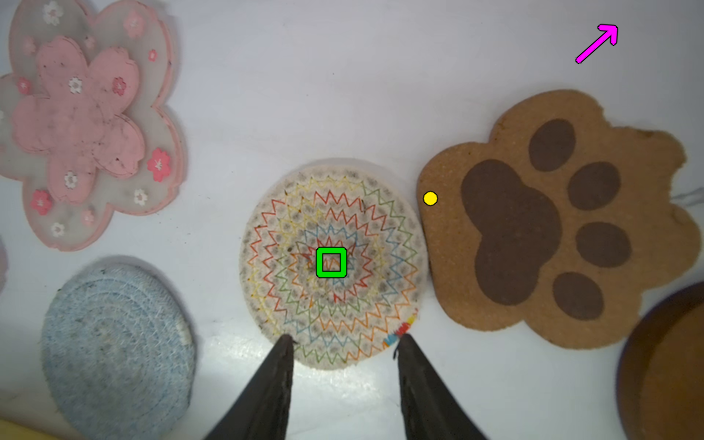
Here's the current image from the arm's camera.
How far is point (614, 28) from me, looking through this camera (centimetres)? approximately 12.1 cm
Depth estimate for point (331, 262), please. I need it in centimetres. approximately 13.0 cm
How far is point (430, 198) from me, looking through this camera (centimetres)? approximately 12.8 cm
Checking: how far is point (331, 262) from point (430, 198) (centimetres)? approximately 6.1 cm
